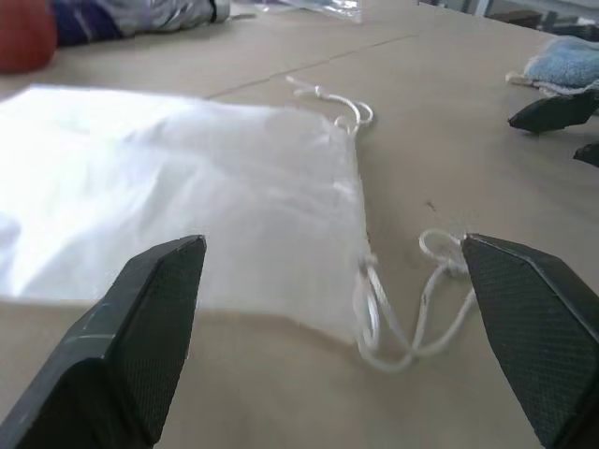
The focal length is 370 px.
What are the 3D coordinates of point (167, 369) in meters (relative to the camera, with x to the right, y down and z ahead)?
(-0.026, 0.029, 0.072)

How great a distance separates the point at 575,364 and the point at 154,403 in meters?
0.074

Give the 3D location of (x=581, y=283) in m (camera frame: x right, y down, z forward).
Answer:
(0.053, 0.011, 0.068)

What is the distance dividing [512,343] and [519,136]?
0.311 meters

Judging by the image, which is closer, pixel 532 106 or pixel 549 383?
pixel 549 383

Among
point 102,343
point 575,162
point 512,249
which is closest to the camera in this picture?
point 102,343

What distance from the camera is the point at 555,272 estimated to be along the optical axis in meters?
0.070

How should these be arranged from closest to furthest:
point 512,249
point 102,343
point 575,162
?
point 102,343, point 512,249, point 575,162

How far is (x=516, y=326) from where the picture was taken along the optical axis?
0.076m

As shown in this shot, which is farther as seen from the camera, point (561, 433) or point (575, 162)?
point (575, 162)

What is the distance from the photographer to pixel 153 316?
0.067 metres

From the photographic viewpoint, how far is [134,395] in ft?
0.200

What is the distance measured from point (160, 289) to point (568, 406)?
75mm

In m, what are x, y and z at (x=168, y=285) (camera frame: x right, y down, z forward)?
(-0.027, 0.012, 0.074)

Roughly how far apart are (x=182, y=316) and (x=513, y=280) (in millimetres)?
72

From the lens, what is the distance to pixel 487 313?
90 mm

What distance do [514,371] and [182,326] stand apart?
0.234 ft

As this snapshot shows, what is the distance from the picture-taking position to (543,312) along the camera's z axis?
6.8cm

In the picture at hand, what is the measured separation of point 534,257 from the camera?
7.5cm

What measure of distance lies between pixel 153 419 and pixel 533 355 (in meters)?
0.073

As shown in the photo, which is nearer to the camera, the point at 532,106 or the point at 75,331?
the point at 75,331

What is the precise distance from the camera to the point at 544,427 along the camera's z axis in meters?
0.067

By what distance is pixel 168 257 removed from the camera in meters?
0.077
